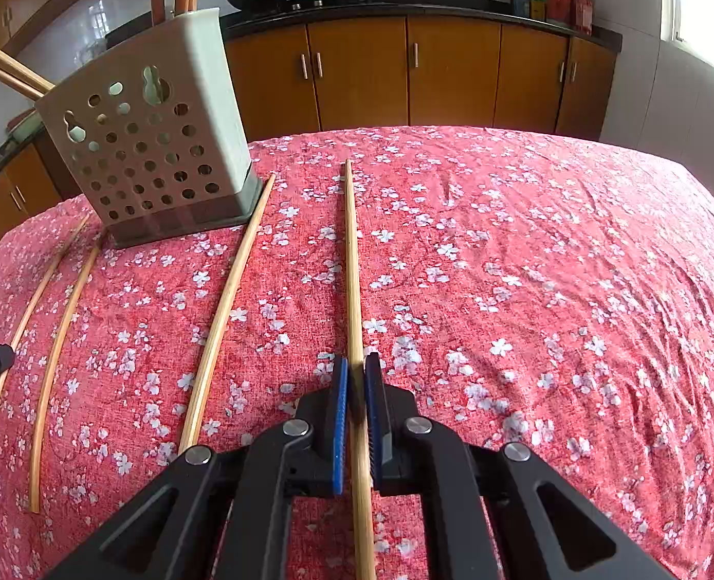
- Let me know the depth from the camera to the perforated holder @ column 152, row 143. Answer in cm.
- 14.7 cm
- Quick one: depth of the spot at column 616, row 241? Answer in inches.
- 6.9 in
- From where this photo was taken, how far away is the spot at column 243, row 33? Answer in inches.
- 33.3 in
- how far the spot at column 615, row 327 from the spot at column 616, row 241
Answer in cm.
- 8.7 cm
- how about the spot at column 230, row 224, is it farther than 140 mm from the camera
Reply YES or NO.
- YES
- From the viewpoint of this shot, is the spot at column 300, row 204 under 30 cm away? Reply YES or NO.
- YES
